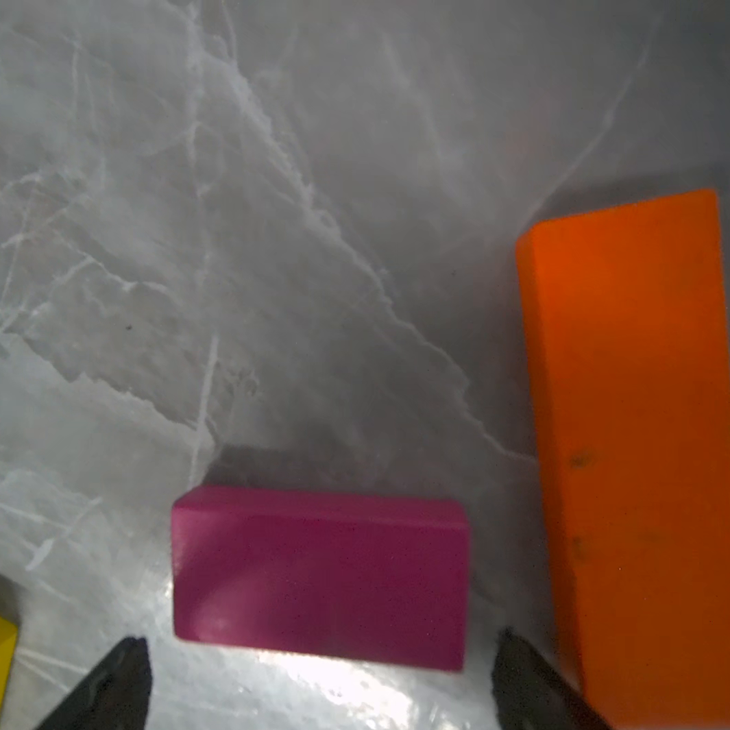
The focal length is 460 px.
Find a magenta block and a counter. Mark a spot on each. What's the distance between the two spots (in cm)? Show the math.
Magenta block: pixel (318, 576), depth: about 9.3 cm
Counter: pixel (55, 285), depth: about 11.2 cm
Gap in the image plane: about 8.7 cm
Depth gap = 11.2 - 9.3 = 1.9 cm
Total distance = sqrt(gap in the image plane^2 + depth gap^2) = sqrt(8.7^2 + 1.9^2) = 8.9 cm
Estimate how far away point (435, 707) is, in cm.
10.7
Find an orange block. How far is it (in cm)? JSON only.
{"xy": [637, 456], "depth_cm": 8.3}
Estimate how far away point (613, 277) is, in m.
0.081
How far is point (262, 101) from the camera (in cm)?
10.0
